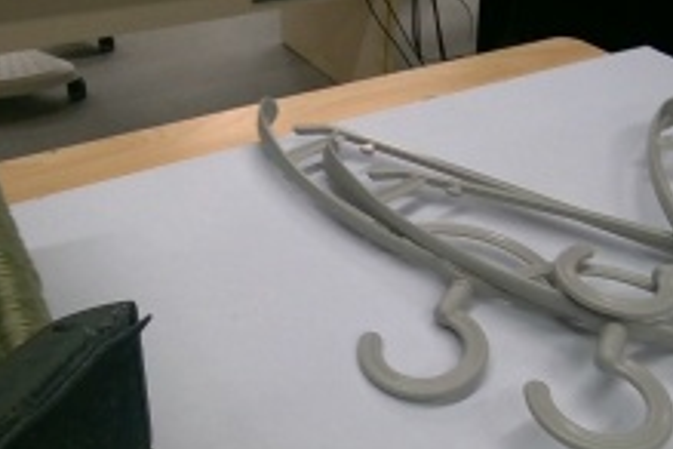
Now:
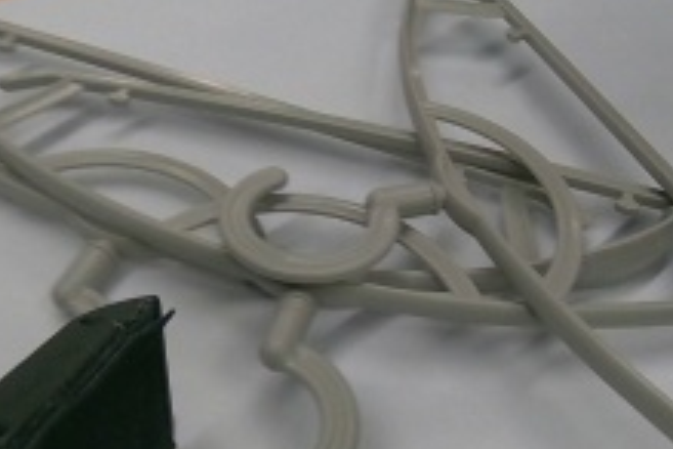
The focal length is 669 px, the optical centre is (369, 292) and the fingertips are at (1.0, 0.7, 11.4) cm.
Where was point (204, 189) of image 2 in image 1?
[524, 256]
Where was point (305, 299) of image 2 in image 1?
[623, 329]
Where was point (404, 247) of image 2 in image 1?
out of view
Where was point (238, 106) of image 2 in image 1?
[540, 203]
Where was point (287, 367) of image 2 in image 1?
[616, 369]
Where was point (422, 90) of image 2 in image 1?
out of view
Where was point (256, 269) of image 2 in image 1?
[590, 305]
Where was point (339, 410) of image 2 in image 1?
[660, 400]
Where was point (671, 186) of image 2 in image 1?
out of view
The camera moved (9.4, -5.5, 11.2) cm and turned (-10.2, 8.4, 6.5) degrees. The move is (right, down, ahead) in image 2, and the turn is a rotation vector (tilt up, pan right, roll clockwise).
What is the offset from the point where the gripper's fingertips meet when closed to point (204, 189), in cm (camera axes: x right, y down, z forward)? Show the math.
Match in image 1: (524, 256)
Lens distortion: small
Corrected for the turn = (524, 256) rotated by (10.2, -8.4, -6.5) degrees = (414, 124)
Parallax in x = 414 - 204 = 210 px
Pixels from centre = 414 - 369 = 45 px
Depth = (focal length * move right - pixels from centre * move ahead) / parallax = (669 * 9.4 - 45 * 11.2) / 210 = (6288.6 - 504) / 210 = 5784.6 / 210 = 27.5 cm
Right of the camera = (x - centre x) * depth / focal length = (204 - 369) * 27.5 / 669 = -6.8 cm
Down from the camera = (y - centre y) * depth / focal length = (189 - 292) * 27.5 / 669 = -4.2 cm
From the fingertips = (right, down, depth) - fingertips = (-6.8, -4.2, 27.5) - (1.0, 0.7, 11.4) = (-7.8, -4.9, 16.1) cm
Between the fingers? no
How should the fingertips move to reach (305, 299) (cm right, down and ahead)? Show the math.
Match in image 1: (623, 329)
Lens distortion: small
Corrected for the turn = (623, 329) rotated by (10.2, -8.4, -6.5) degrees = (514, 188)
Parallax in x = 514 - 305 = 209 px
Pixels from centre = 514 - 369 = 145 px
Depth = (focal length * move right - pixels from centre * move ahead) / parallax = (669 * 9.4 - 145 * 11.2) / 209 = (6288.6 - 1624) / 209 = 4664.6 / 209 = 22.3 cm
Right of the camera = (x - centre x) * depth / focal length = (305 - 369) * 22.3 / 669 = -2.1 cm
Down from the camera = (y - centre y) * depth / focal length = (299 - 292) * 22.3 / 669 = 0.2 cm
From the fingertips = (right, down, depth) - fingertips = (-2.1, 0.2, 22.3) - (1.0, 0.7, 11.4) = (-3.1, -0.5, 10.9) cm
Between the fingers? no
